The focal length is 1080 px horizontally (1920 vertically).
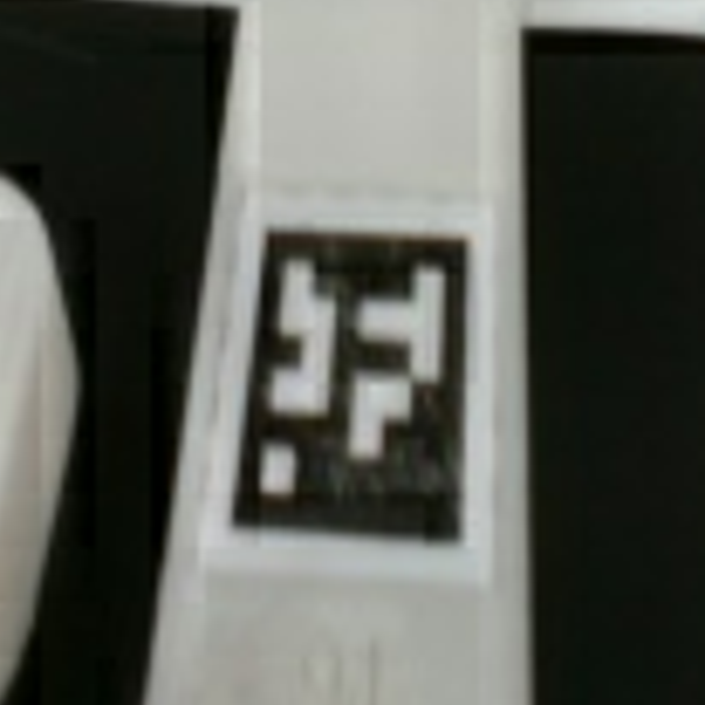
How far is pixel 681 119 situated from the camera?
14.8 centimetres

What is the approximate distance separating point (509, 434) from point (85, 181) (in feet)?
0.258

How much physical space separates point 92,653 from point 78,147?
0.047 m

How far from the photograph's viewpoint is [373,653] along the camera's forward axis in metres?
0.087

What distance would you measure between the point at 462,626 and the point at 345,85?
1.51 inches

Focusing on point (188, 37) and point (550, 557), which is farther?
point (188, 37)

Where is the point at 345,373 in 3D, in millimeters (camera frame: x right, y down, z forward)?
(-1, 1, 98)

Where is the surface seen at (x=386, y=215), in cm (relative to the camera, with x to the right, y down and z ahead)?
(0.3, -0.7, 10.4)

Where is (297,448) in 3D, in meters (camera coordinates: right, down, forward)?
(-0.005, 0.005, 0.095)

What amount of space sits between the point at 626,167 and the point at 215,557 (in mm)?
77

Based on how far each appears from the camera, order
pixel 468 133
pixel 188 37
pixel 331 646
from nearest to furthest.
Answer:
pixel 331 646 → pixel 468 133 → pixel 188 37

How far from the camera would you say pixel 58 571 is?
5.04 inches

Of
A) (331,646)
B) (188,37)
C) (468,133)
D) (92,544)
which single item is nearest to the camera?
(331,646)

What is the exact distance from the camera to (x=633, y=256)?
139 millimetres

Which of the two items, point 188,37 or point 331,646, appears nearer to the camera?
point 331,646

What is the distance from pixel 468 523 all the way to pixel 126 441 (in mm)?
58

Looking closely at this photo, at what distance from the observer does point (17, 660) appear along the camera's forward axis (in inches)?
4.44

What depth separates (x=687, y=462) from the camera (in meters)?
0.128

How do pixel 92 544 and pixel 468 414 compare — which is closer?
pixel 468 414

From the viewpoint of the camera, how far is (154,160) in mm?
152

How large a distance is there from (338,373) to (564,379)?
0.045 metres

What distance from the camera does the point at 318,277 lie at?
0.102 meters

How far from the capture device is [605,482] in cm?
12.7
